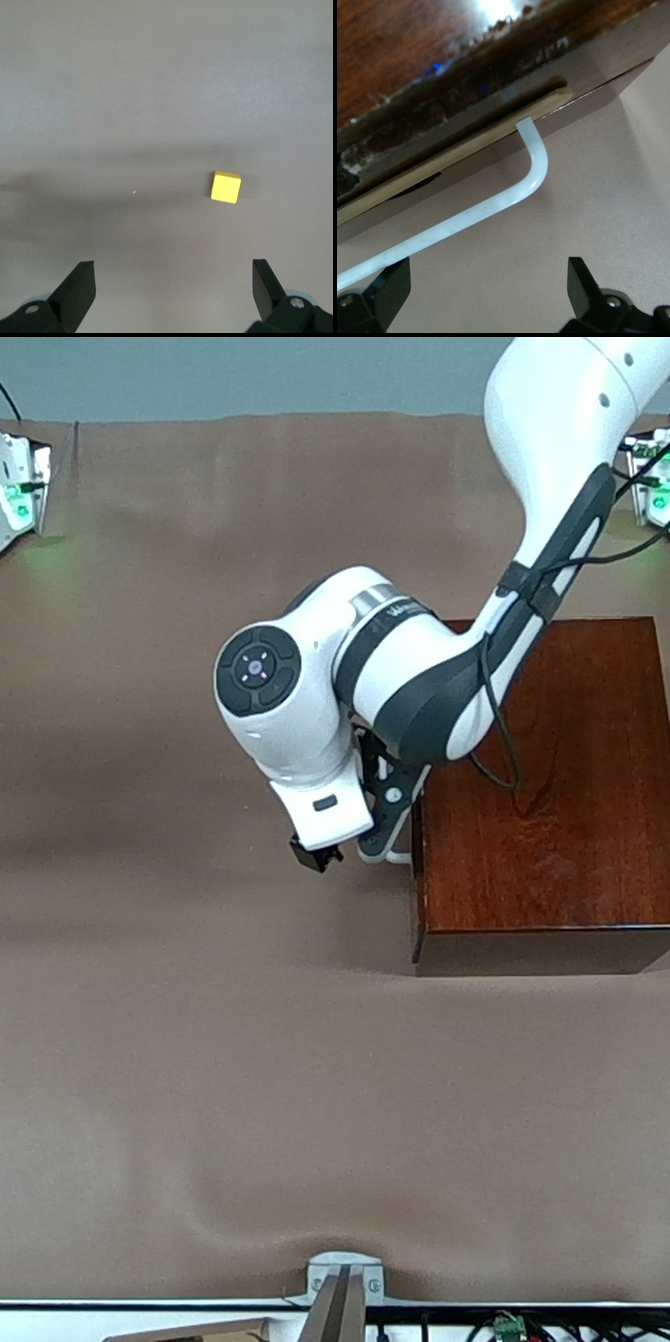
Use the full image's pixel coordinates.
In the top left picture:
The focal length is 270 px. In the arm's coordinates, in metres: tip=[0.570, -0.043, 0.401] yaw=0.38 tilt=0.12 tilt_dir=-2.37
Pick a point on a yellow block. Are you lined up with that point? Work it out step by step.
Yellow block: at (225, 186)
Going straight down, the gripper lands at: (205, 165)
Gap right in the image ≈ 0.040 m
Gap up in the image ≈ -0.034 m
Image right, in the arm's axes = (cos(yaw), sin(yaw)) = (cos(0.38), sin(0.38)) = (0.929, 0.371)
Image up, in the arm's axes = (-sin(yaw), cos(yaw)) = (-0.371, 0.929)
Move = gap right × image right + gap up × image up = 0.040 × (0.929, 0.371) + (-0.034) × (-0.371, 0.929) = (0.050, -0.017) m
Goal = tip + move = (0.570, -0.043) + (0.050, -0.017) = (0.620, -0.060) m
Distance to move = √(0.050² + (-0.017)²) = 0.053 m
Lined up (within 0.02 m)? 0.053 ≥ 0.02, so no
